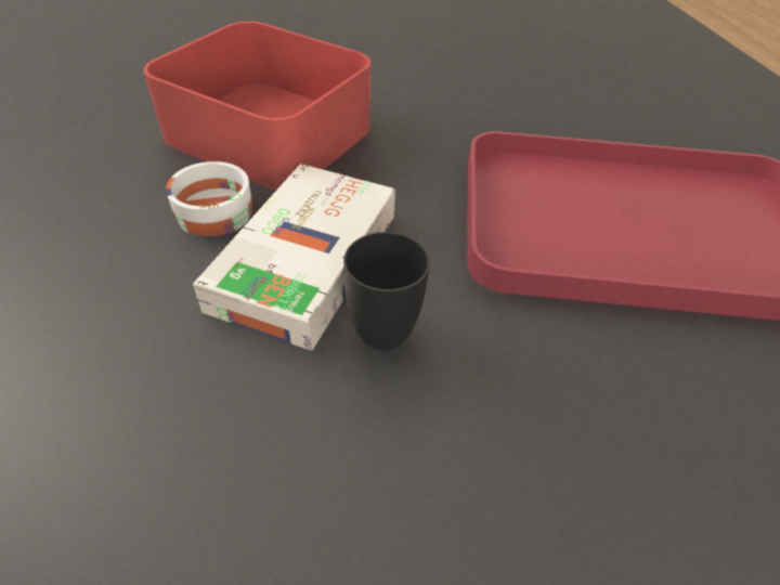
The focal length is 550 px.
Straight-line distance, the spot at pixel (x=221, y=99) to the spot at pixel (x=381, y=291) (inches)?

13

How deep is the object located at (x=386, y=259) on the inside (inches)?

2

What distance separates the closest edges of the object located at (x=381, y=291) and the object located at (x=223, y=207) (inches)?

5

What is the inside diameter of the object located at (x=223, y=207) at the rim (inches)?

2

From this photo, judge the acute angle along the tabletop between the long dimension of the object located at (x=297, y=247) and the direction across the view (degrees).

69

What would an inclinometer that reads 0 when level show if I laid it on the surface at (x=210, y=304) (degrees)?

90

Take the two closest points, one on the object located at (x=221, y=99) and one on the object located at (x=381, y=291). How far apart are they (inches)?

5

